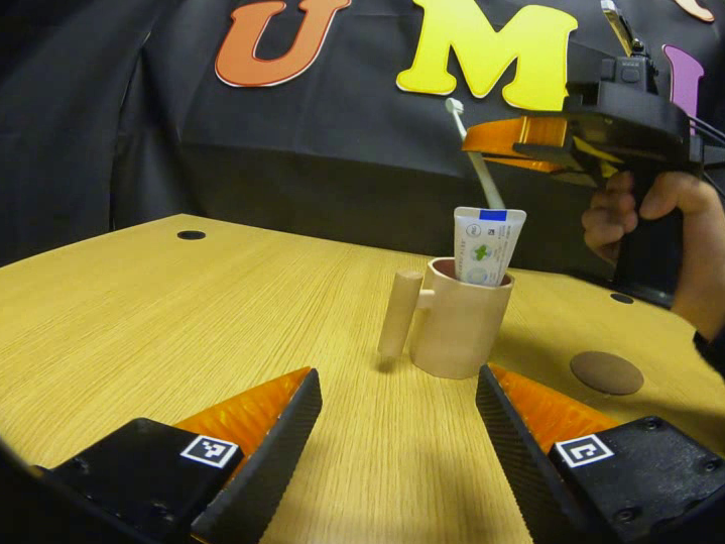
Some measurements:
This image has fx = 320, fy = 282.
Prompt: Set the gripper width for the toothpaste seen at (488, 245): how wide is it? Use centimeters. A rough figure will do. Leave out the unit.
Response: 4

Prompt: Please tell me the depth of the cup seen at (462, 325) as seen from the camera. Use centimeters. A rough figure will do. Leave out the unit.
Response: 22

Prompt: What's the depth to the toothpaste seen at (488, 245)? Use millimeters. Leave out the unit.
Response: 203

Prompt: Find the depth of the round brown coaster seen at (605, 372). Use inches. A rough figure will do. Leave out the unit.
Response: 10

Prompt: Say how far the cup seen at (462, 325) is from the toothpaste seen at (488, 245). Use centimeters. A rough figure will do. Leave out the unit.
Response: 7

